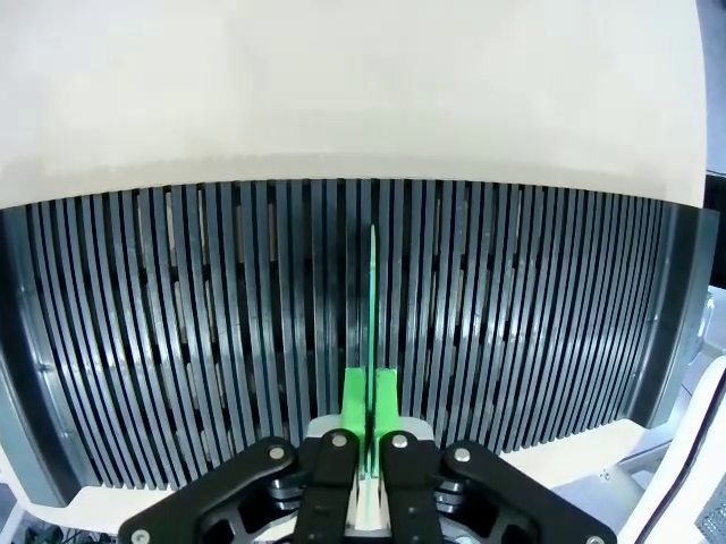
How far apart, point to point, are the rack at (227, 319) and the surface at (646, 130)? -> 304 millimetres.
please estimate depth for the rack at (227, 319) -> 190 millimetres.
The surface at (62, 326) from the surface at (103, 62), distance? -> 139 millimetres.
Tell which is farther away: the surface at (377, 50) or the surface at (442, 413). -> The surface at (442, 413).
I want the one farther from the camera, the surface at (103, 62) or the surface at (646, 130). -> The surface at (646, 130).
